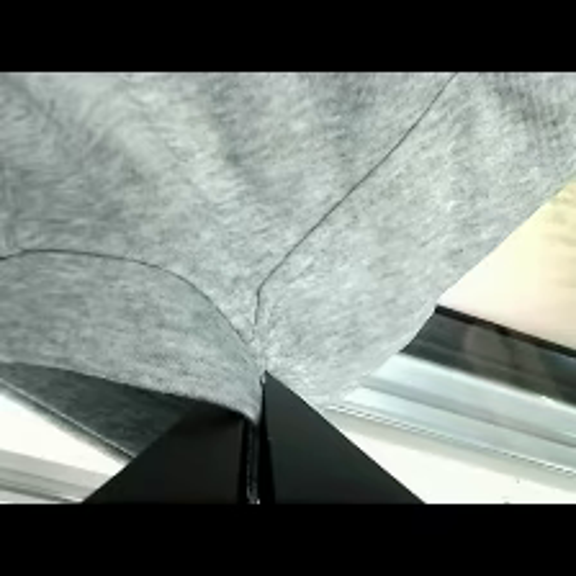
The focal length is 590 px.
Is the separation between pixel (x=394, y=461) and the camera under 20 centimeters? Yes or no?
no
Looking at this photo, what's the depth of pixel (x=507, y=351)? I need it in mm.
267 millimeters
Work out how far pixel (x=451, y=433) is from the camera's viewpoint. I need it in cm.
28.8 centimeters
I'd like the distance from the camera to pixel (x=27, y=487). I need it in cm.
29.9 centimeters
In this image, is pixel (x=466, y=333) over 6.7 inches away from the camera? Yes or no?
yes
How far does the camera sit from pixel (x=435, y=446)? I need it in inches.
11.4 inches
